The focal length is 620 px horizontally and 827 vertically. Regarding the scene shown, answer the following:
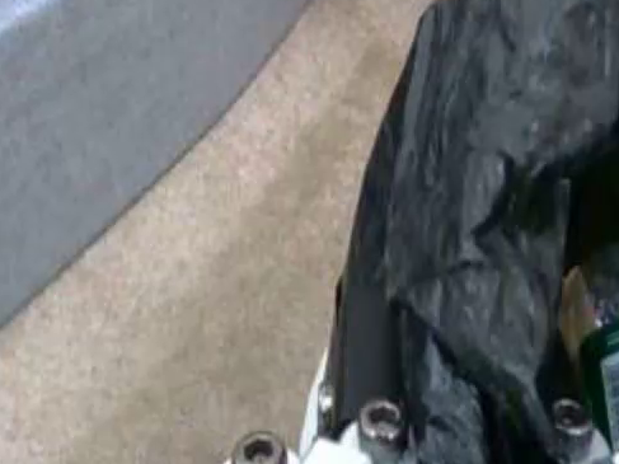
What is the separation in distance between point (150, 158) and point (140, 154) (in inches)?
0.57

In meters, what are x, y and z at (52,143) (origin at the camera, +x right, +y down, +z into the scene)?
(-0.185, -0.048, 0.478)

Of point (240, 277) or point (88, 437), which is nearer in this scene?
point (88, 437)

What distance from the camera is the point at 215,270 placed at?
1.771ft

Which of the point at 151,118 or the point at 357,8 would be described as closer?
the point at 151,118

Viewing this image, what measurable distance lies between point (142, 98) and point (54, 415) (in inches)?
7.83

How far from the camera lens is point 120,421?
1.551 feet

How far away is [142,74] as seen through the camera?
0.522 metres

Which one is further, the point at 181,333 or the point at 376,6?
the point at 376,6

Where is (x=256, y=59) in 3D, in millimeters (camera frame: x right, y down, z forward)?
(-51, -130, 644)

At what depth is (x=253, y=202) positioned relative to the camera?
22.70 inches

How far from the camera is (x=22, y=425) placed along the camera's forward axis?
473 millimetres

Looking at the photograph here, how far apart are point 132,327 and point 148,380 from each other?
1.60 inches

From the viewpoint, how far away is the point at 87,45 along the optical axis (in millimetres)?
470

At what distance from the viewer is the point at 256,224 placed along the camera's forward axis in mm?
565

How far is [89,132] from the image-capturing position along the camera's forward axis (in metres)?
0.501

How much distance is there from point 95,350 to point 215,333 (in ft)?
0.301
